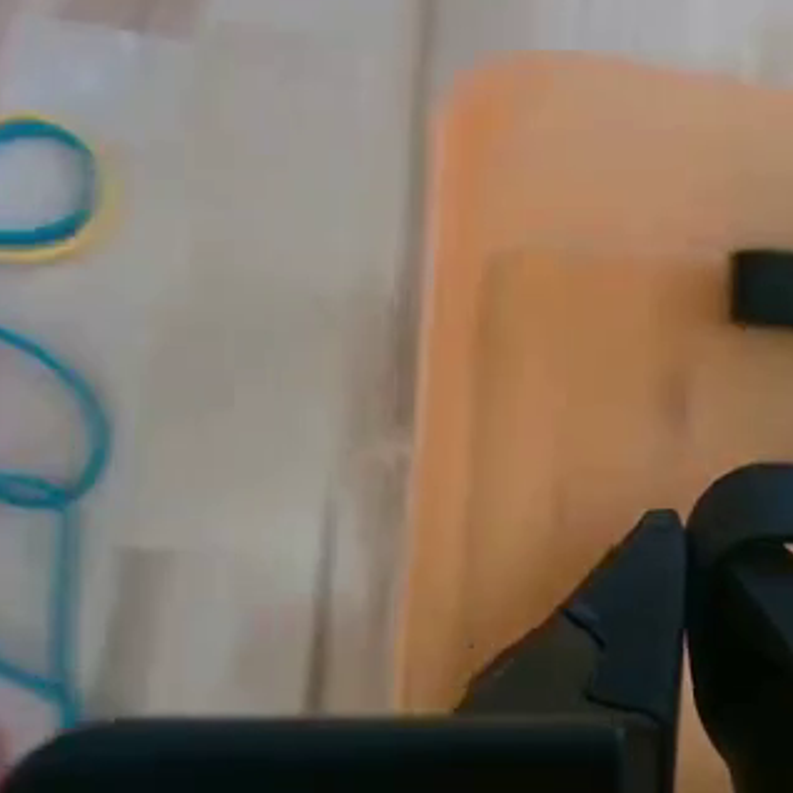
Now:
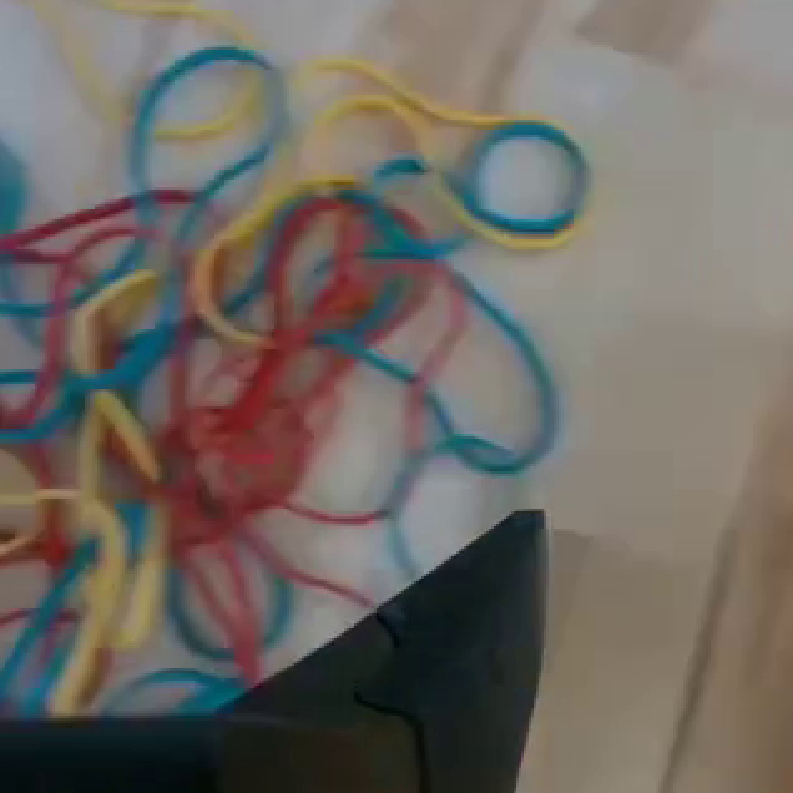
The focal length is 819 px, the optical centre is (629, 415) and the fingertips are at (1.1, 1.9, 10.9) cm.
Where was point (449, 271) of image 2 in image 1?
out of view
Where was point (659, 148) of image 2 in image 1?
[176, 123]
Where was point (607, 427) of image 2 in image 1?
[167, 429]
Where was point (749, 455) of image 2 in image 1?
[337, 420]
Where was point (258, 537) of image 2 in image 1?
out of view
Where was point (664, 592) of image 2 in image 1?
[265, 587]
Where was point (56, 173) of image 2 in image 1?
out of view
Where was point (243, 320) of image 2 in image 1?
out of view
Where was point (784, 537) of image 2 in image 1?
[387, 500]
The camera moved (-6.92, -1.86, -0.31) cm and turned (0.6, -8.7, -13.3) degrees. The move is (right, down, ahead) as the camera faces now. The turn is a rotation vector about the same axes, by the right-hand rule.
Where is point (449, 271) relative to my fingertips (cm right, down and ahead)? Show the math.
Same point in image 1: out of view, so can't triangulate
Depth ≈ 20.5 cm
Right of the camera = (x − centre x) × depth / focal length = (449 − 629) × 20.5 / 819 = -4.5 cm
Down from the camera = (y − centre y) × depth / focal length = (271 − 415) × 20.5 / 819 = -3.6 cm
From the fingertips = (right, down, depth) − fingertips = (-4.5, -3.6, 20.5) − (1.1, 1.9, 10.9) = (-5.6, -5.5, 9.6) cm
Is that point where the fingertips would close? no
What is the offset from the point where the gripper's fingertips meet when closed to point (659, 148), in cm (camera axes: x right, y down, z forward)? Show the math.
Same point in image 1: (176, 123)
Lens distortion: small
With the camera's turn undone = (176, 123) rotated by (-0.6, 8.7, 13.3) degrees = (398, 74)
Disparity in x = 398 − 659 = -261 px
Pixels from centre = 398 − 629 = -231 px
Depth = (focal length × move right − pixels from centre × move ahead) / disparity = (819 × (-6.92) − (-231) × (-0.31)) / (-261) = (-5667.48 − 71.61) / (-261) = -5739.09 / (-261) = 22.0 cm
Right of the camera = (x − centre x) × depth / focal length = (659 − 629) × 22.0 / 819 = 0.8 cm
Down from the camera = (y − centre y) × depth / focal length = (148 − 415) × 22.0 / 819 = -7.2 cm
From the fingertips = (right, down, depth) − fingertips = (0.8, -7.2, 22.0) − (1.1, 1.9, 10.9) = (-0.3, -9.1, 11.1) cm
Is that point where the fingertips would close? no
